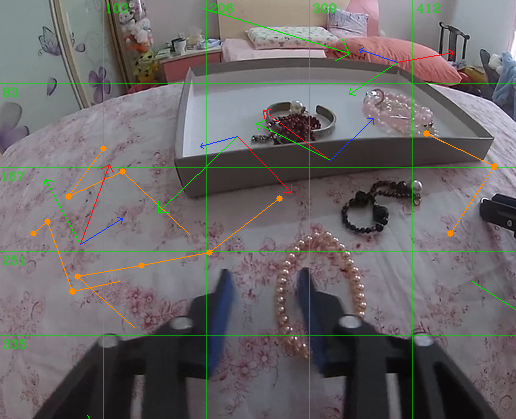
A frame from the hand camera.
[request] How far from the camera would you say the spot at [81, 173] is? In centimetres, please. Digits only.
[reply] 20
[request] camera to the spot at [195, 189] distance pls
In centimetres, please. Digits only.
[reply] 16
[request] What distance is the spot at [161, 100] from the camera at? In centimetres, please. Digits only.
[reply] 29
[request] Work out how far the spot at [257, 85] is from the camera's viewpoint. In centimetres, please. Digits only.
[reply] 29
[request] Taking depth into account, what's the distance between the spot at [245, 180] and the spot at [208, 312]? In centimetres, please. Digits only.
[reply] 10
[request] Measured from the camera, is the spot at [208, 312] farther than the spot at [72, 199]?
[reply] no
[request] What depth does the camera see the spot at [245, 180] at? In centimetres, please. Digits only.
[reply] 16
